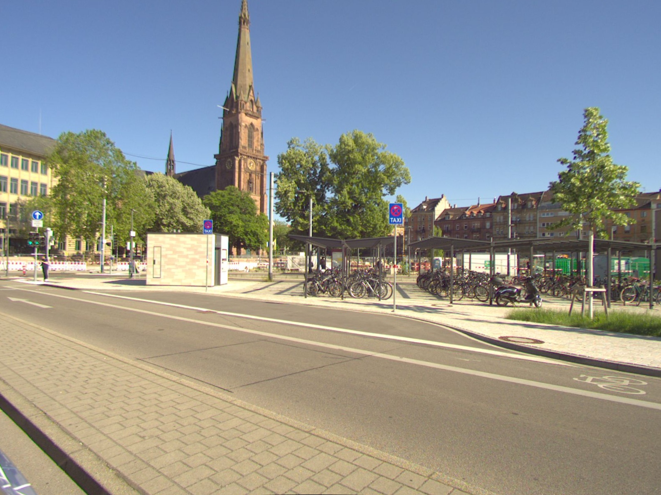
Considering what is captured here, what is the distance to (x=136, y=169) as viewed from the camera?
6583cm

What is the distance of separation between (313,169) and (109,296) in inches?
2115

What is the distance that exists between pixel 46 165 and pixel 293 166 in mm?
38027

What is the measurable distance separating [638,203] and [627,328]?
3.31 metres

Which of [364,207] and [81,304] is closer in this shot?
[81,304]

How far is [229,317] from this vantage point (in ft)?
36.6

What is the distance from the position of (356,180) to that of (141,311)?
2023 inches

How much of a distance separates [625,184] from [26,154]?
85584 mm

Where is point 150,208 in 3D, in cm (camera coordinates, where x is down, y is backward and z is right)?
(-608, -6481, -2884)

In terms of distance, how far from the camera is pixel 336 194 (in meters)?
69.1

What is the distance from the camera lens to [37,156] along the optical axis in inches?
2820

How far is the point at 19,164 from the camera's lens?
2740 inches

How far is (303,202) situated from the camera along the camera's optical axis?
201 ft

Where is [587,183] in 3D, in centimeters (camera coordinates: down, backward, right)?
(-165, -1127, 685)

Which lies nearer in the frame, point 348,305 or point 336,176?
point 348,305

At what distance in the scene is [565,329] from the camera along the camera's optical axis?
9893mm

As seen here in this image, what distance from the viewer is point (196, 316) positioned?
11.2m

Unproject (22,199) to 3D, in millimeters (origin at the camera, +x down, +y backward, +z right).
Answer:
(-8277, -70227, -53891)

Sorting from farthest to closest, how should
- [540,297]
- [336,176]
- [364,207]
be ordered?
[364,207] > [336,176] > [540,297]

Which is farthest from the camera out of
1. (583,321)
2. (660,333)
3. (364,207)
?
(364,207)

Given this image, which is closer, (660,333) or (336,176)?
(660,333)

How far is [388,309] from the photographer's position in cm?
1365

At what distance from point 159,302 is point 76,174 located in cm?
5474
